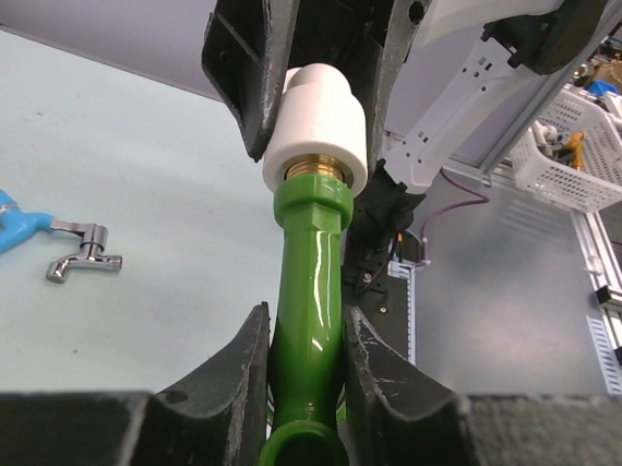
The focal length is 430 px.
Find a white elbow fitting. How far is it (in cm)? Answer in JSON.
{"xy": [317, 120], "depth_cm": 14.3}
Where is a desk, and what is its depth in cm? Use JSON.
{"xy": [129, 164], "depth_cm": 65.4}
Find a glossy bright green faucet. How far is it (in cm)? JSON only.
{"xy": [312, 273], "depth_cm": 12.7}
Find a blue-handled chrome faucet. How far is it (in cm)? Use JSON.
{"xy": [20, 226], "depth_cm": 52.2}
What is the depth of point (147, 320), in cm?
52.3
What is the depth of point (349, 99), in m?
0.154
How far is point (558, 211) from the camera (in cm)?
91.7
